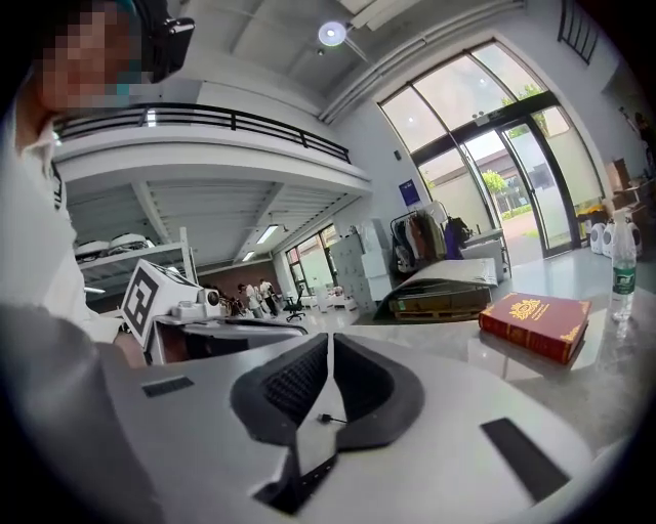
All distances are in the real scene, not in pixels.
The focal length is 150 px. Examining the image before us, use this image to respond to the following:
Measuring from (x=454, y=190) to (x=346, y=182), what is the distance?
202.0cm

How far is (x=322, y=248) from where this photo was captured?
4840 mm

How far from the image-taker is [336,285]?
4776 millimetres

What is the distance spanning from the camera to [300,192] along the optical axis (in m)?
2.91

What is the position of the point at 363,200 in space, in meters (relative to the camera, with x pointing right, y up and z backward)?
(0.840, 1.354, -3.313)

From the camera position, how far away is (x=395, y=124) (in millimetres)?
2643

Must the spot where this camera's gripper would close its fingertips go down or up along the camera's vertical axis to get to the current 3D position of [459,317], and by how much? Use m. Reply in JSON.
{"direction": "down", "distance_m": 0.562}

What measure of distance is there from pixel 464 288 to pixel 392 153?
2.83 meters

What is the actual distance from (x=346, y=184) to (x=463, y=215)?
2.18 meters

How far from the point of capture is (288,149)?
1749 millimetres

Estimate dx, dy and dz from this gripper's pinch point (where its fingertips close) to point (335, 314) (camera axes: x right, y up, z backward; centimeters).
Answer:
(25.8, -136.4, -378.5)

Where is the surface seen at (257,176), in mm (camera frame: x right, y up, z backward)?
(-808, 995, -1630)

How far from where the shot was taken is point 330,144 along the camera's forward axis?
296.7 centimetres

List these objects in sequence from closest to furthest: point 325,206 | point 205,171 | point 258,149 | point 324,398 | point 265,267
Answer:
point 324,398 < point 205,171 < point 258,149 < point 325,206 < point 265,267

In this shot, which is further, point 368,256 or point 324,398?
point 368,256

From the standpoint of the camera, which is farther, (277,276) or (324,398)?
(277,276)

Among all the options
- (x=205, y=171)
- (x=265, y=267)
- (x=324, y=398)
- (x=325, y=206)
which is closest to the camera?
(x=324, y=398)

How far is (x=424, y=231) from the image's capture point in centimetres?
218.9

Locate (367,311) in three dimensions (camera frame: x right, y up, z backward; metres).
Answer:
(0.924, -1.150, -3.305)

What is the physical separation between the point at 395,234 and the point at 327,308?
295.4 cm

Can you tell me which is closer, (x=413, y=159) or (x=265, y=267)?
(x=413, y=159)

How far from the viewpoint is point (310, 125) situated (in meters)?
2.82

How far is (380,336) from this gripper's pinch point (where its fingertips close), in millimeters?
433

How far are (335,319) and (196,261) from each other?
4.84 m

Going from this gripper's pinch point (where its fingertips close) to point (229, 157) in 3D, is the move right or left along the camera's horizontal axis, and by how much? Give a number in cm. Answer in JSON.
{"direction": "left", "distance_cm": 100.4}

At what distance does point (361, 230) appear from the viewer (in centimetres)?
321.1

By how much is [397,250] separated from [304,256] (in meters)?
3.35
